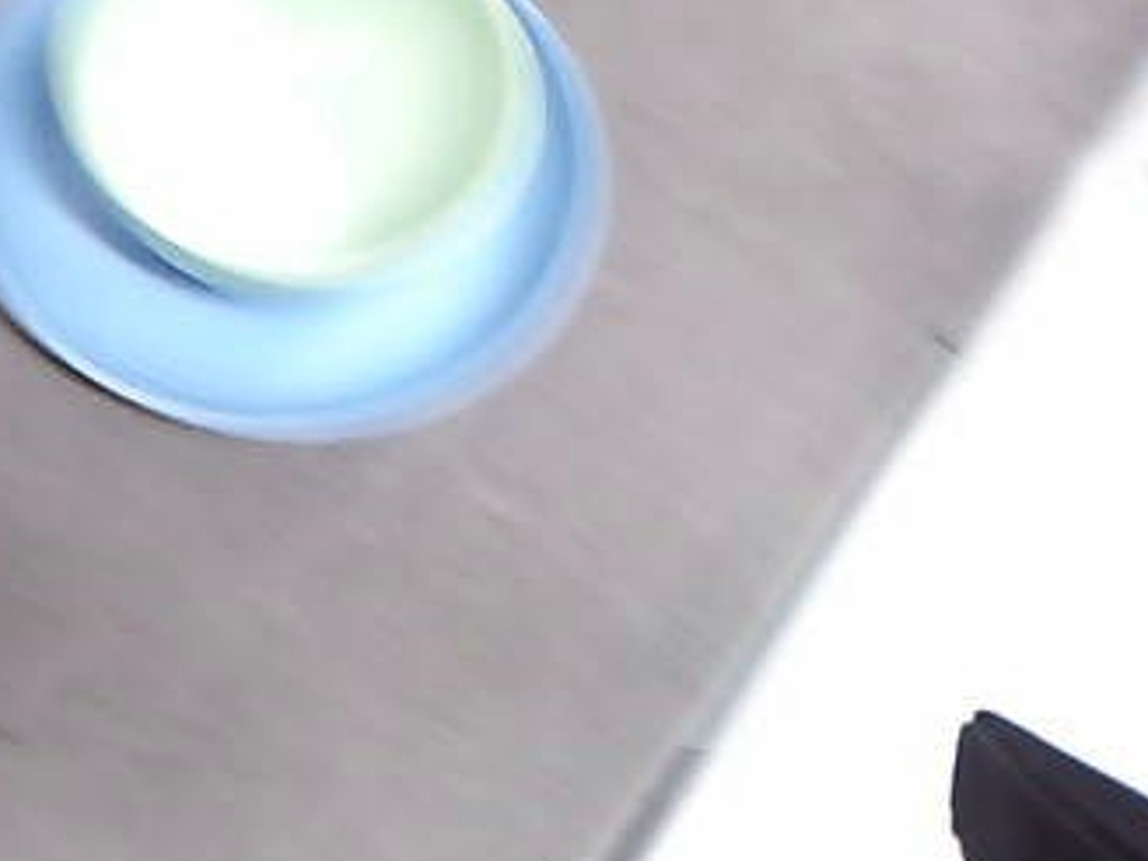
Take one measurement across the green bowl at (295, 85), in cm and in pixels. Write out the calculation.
True span ≈ 14.6 cm
Edges: (54, 85), (540, 85)
Span in the image = 540 - 54 = 486 px
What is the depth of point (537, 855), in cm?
43.9
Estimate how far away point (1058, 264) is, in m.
0.541
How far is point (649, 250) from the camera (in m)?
0.528
